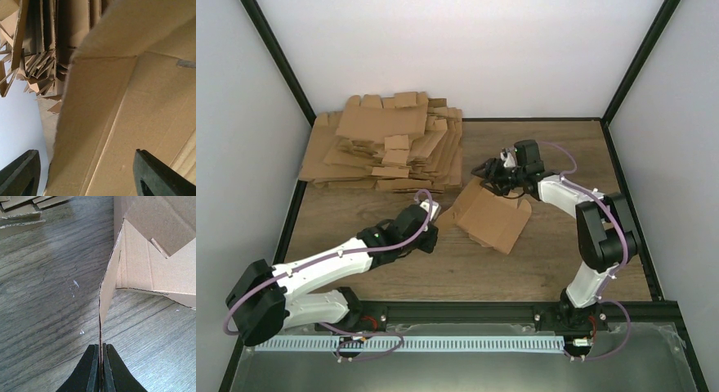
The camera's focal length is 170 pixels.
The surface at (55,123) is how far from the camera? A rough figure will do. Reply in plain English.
The range from the camera to the surface at (55,123) is 52 centimeters.

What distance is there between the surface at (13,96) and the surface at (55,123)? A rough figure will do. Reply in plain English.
The surface at (13,96) and the surface at (55,123) are 27 centimeters apart.

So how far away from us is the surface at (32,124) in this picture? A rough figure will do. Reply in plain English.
The estimated depth of the surface at (32,124) from the camera is 71 centimeters.

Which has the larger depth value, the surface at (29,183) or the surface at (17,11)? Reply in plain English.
Ranking the surface at (29,183) and the surface at (17,11) by depth, the farther comes out as the surface at (17,11).

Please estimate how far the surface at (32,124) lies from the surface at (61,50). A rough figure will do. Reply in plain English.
The real-world distance between the surface at (32,124) and the surface at (61,50) is approximately 50 centimeters.

